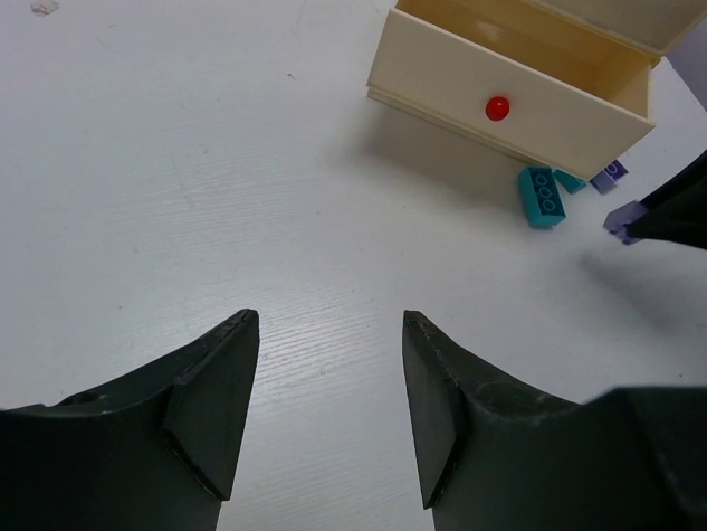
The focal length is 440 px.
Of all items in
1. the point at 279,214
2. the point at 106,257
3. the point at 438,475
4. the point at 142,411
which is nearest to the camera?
the point at 142,411

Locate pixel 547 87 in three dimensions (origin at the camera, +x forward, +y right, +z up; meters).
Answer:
(0.342, 0.151, 0.138)

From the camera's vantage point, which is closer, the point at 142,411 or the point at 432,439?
the point at 142,411

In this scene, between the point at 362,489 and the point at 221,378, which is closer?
the point at 221,378

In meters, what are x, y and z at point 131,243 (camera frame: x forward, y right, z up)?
(0.374, -0.192, 0.019)

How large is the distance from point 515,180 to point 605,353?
0.207m

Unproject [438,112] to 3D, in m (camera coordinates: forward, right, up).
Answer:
(0.396, 0.076, 0.137)

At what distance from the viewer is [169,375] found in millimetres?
87

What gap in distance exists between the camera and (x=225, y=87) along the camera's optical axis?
18.30 inches

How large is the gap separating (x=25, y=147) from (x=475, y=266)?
43.7cm

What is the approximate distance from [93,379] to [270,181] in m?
0.230

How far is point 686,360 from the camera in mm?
451

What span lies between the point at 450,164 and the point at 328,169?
13.9 cm

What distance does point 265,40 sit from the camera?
0.506 meters

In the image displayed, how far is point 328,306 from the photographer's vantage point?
0.390 metres

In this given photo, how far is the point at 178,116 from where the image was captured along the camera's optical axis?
0.437 meters

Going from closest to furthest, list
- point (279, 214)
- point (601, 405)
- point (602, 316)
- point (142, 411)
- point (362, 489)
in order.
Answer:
1. point (601, 405)
2. point (142, 411)
3. point (362, 489)
4. point (279, 214)
5. point (602, 316)

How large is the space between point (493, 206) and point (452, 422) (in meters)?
0.434

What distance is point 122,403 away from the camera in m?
0.070

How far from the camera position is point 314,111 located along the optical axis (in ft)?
1.571

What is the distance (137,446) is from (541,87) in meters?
0.370

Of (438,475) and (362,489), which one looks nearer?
(438,475)

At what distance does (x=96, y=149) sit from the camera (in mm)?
403
